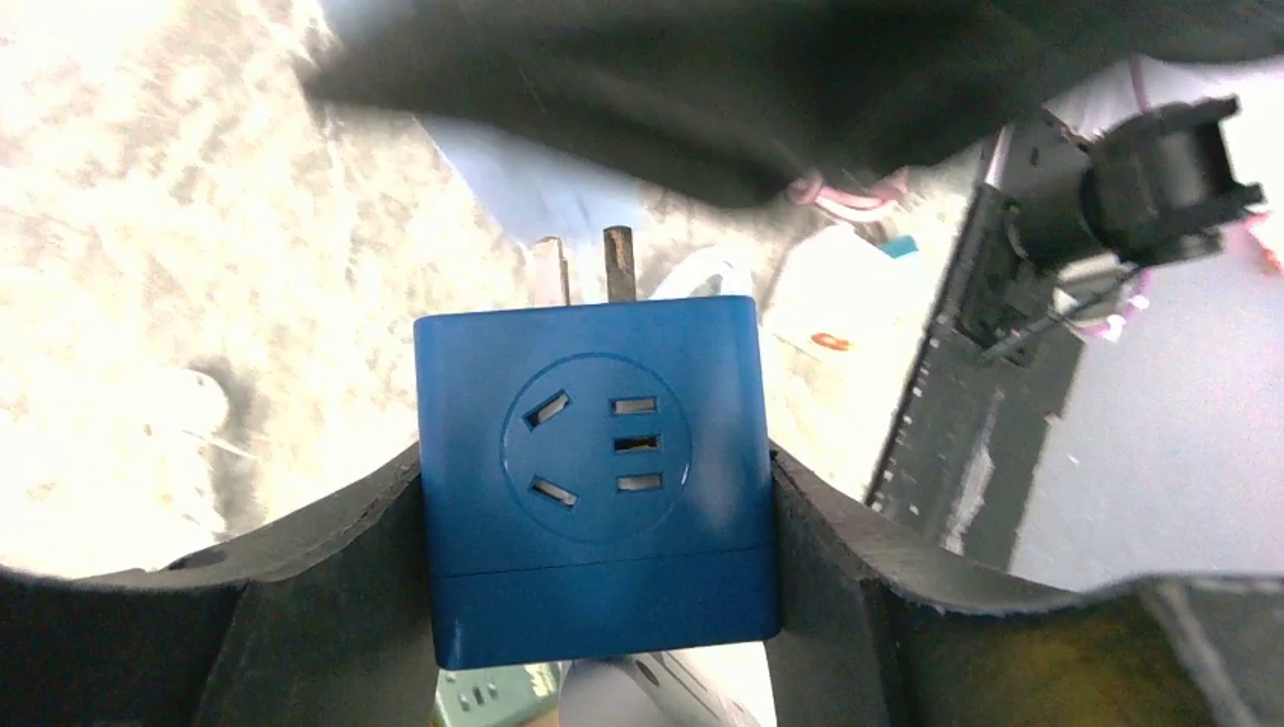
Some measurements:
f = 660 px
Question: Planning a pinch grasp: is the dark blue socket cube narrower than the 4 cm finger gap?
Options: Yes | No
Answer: No

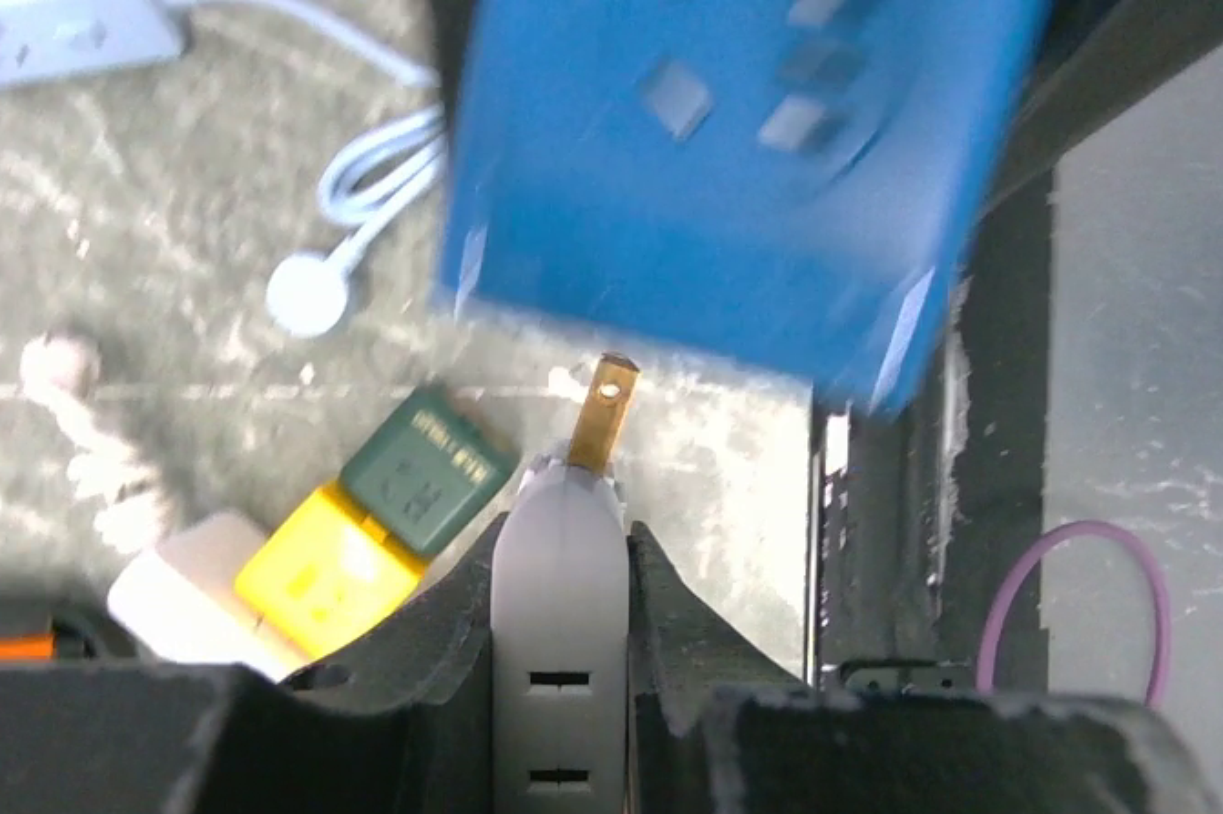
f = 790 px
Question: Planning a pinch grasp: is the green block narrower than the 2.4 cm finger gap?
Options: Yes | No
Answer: No

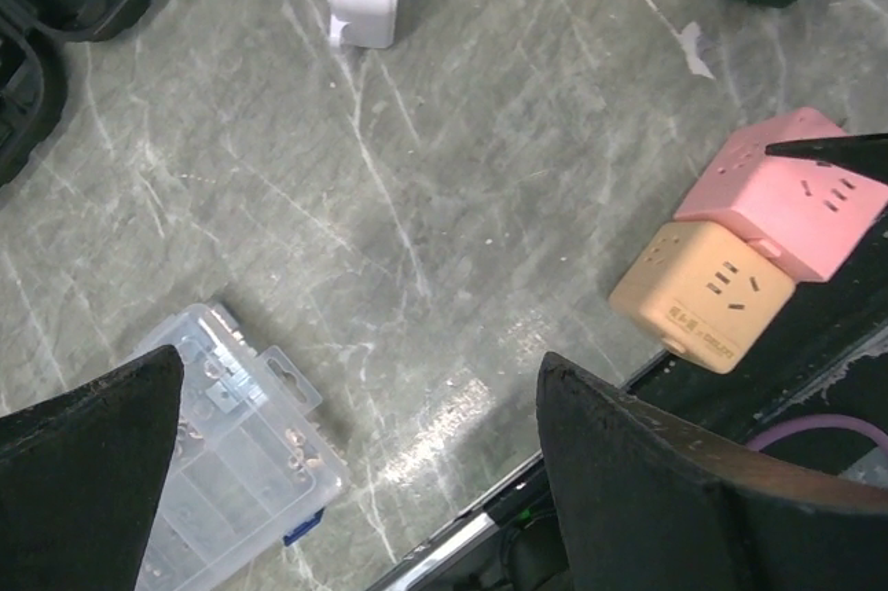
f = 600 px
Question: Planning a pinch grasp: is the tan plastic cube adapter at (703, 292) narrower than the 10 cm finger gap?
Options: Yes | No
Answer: Yes

